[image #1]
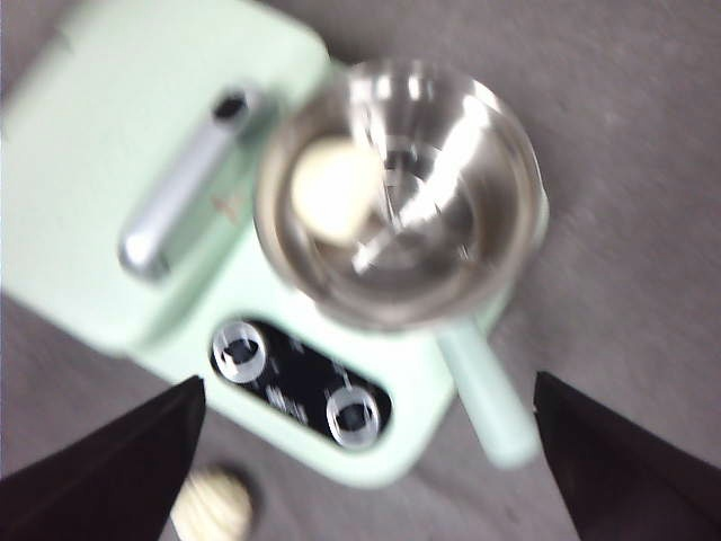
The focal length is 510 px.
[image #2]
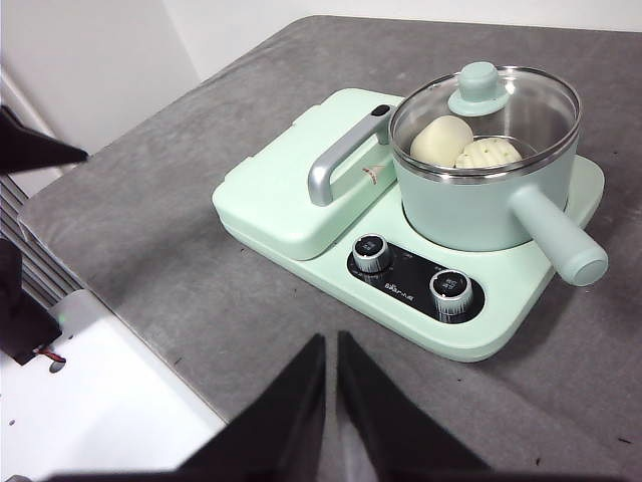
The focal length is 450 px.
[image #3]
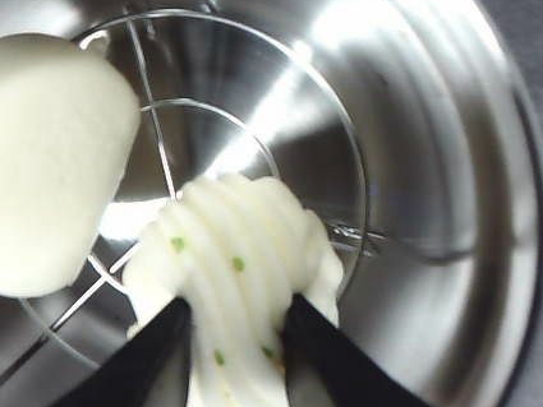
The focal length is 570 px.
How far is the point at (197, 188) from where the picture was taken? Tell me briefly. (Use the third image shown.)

Around 12.7 cm.

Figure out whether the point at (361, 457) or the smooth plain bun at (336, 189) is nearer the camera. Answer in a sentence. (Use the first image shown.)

Pretty sure it's the smooth plain bun at (336, 189).

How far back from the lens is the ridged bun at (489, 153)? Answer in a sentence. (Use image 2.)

I'd say 39.2 cm.

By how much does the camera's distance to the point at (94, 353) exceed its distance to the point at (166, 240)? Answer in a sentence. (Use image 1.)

It's 10.3 cm farther away.

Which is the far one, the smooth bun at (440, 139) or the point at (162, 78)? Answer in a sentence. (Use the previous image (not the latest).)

The point at (162, 78) is deeper.

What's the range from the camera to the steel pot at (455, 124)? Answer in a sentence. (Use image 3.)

It's 18.9 cm away.

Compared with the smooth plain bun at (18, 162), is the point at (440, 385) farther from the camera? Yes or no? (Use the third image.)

yes

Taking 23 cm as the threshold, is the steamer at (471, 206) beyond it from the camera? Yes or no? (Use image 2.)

yes

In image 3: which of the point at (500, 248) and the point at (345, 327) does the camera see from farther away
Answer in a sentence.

I think the point at (345, 327).

